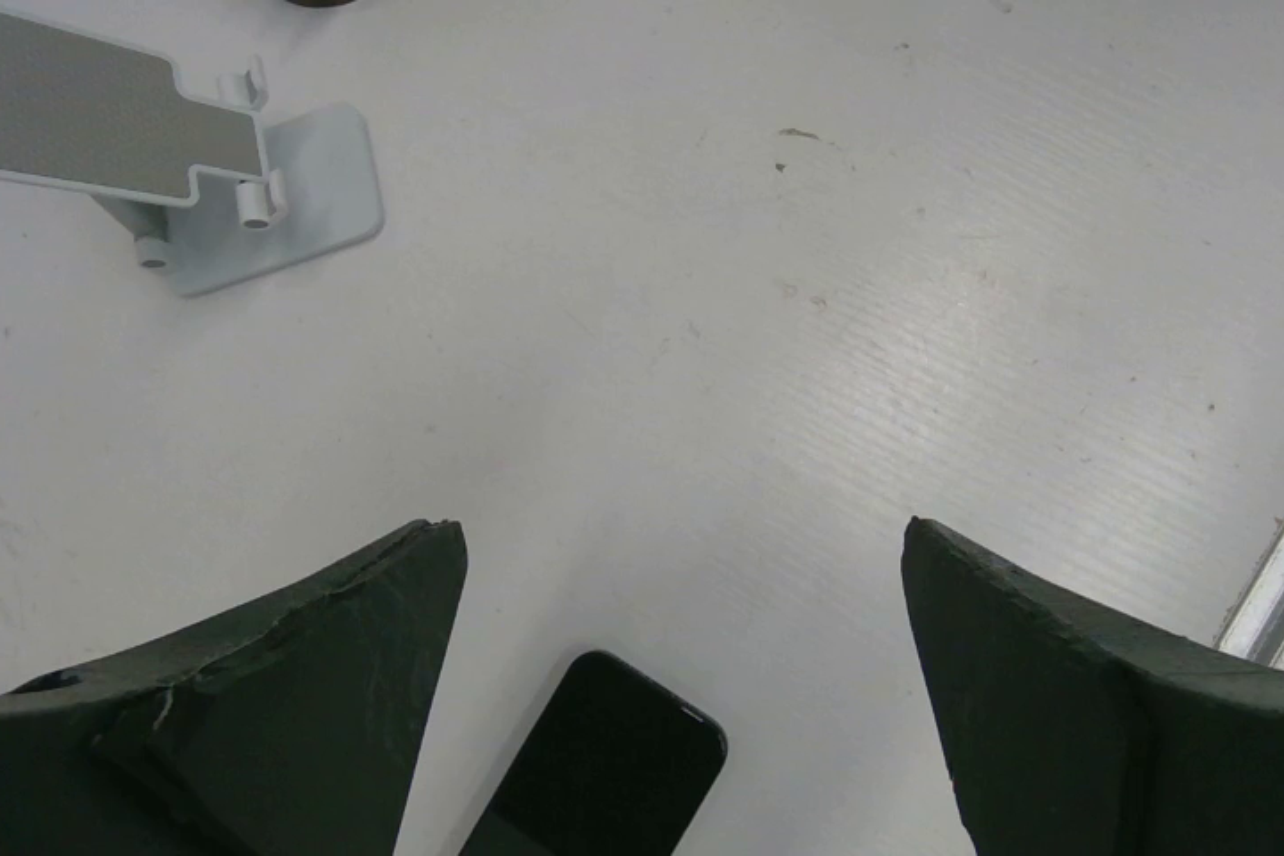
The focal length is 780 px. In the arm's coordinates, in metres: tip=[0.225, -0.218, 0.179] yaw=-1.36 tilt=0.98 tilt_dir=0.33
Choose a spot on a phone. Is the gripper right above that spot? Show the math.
Phone: at (616, 767)
Going straight down, the gripper lands at: (752, 518)
Gap right in the picture ≈ -0.052 m
Gap up in the picture ≈ -0.094 m
Picture right, in the arm's axes = (cos(yaw), sin(yaw)) = (cos(-1.36), sin(-1.36)) = (0.209, -0.978)
Picture up, in the arm's axes = (-sin(yaw), cos(yaw)) = (0.978, 0.209)
Move = gap right · picture right + gap up · picture up = -0.052 · (0.209, -0.978) + (-0.094) · (0.978, 0.209) = (-0.103, 0.031) m
Goal = tip + move = (0.225, -0.218) + (-0.103, 0.031) = (0.122, -0.187) m
Distance to move = √((-0.103)² + 0.031²) = 0.108 m
Lined up (within 0.02 m)? 0.108 ≥ 0.02, so no
